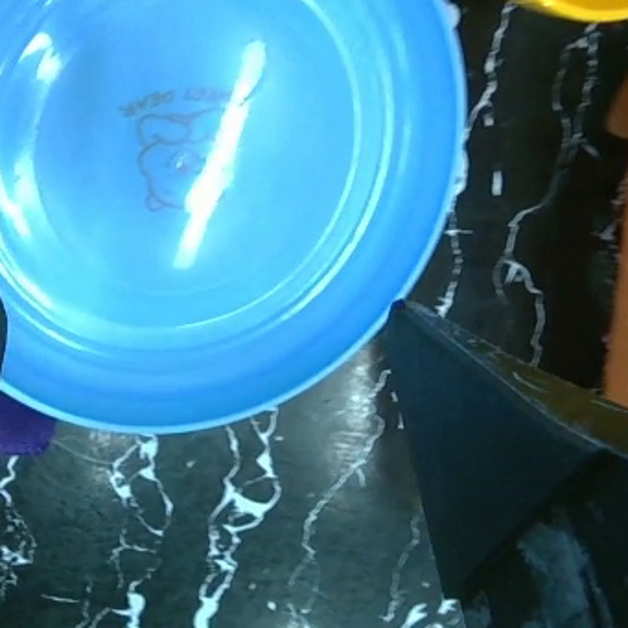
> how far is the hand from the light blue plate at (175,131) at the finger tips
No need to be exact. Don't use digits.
twelve centimetres
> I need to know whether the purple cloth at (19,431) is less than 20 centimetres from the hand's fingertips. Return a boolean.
true
